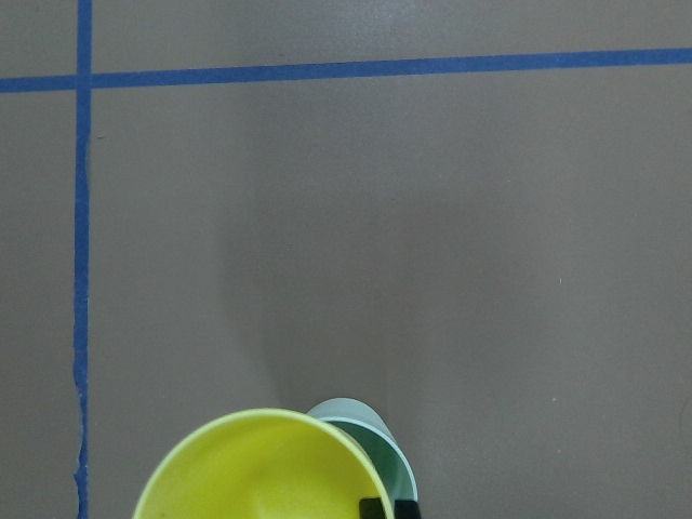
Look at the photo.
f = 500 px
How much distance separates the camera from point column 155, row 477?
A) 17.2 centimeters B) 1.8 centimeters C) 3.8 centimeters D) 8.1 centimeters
A)
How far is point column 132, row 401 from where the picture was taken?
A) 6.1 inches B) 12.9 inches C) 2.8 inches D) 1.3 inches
B)
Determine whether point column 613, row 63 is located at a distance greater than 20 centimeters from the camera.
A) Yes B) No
A)
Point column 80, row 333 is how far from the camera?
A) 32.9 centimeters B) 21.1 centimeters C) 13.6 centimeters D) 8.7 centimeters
A)
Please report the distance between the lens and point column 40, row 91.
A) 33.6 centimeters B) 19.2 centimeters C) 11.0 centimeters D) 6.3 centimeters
A)
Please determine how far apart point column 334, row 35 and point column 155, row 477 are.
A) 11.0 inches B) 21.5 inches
A)
